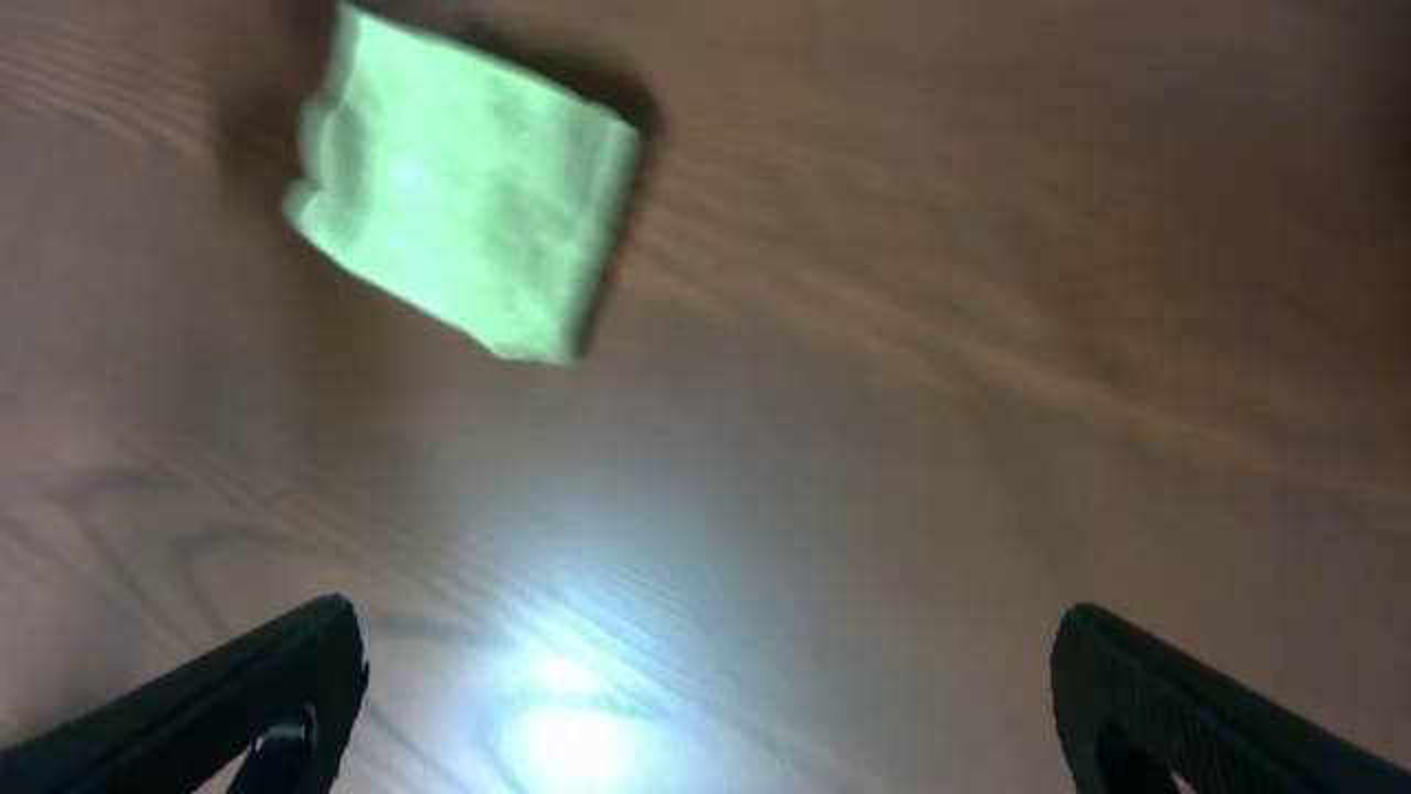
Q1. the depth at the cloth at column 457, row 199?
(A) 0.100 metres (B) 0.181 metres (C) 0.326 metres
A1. C

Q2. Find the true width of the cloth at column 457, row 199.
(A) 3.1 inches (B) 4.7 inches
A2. B

